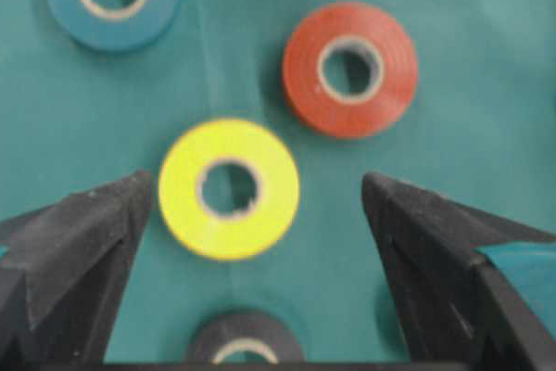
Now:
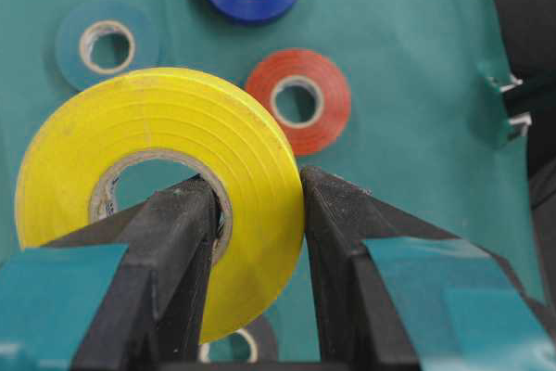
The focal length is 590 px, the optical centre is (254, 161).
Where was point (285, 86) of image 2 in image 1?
[336, 49]
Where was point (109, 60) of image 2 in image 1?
[114, 0]
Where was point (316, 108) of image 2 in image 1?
[372, 80]
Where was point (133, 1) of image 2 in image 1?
out of view
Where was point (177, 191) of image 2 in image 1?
on the gripper
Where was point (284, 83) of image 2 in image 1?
[336, 46]
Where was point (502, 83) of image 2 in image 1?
out of view
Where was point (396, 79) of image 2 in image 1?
[472, 51]
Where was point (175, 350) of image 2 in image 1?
on the gripper
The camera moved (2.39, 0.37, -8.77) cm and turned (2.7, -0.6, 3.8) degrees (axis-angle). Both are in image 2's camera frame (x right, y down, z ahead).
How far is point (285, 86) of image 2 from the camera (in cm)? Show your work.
In image 1: (336, 49)
Lens distortion: small
Corrected for the turn = (336, 49) rotated by (-2.7, 0.6, -3.8) degrees = (335, 72)
Shift in x = 335 - 285 = 50 px
Pixels from centre = 335 - 254 = 81 px
Depth = (focal length · move right - pixels from centre · move ahead) / shift = (590 · 2.39 - 81 · (-8.77)) / 50 = (1410.1 - (-710.37)) / 50 = 2120.47 / 50 = 42.4 cm
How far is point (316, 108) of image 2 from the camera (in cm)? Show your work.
In image 1: (372, 80)
Lens distortion: small
Corrected for the turn = (372, 80) rotated by (-2.7, 0.6, -3.8) degrees = (373, 100)
Shift in x = 373 - 316 = 57 px
Pixels from centre = 373 - 254 = 119 px
Depth = (focal length · move right - pixels from centre · move ahead) / shift = (590 · 2.39 - 119 · (-8.77)) / 57 = (1410.1 - (-1043.63)) / 57 = 2453.73 / 57 = 43.0 cm
